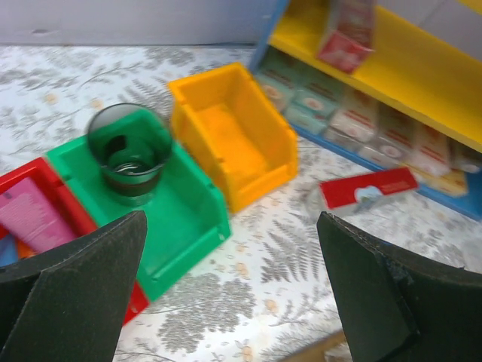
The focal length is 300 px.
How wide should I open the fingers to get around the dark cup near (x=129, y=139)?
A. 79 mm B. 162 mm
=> A
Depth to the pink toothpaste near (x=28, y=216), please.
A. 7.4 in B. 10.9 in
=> B
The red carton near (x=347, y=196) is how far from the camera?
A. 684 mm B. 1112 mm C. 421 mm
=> C
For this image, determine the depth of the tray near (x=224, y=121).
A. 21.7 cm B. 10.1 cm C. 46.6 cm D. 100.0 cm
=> C
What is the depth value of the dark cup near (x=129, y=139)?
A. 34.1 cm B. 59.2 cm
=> A
